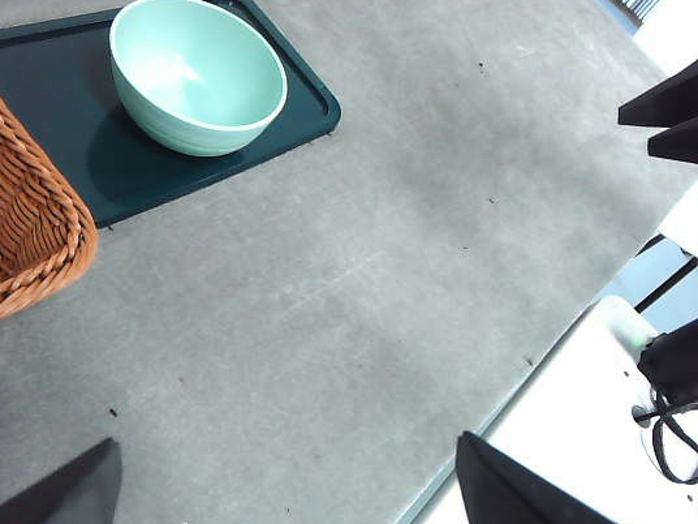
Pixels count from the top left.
If this photo were flipped left-to-right, on which side would the pale green bowl at (201, 81) appear, left or right?
right
Moving sideways at a steady speed, the pale green bowl at (201, 81) would exit the picture slowest by heading which way, left or right?
right
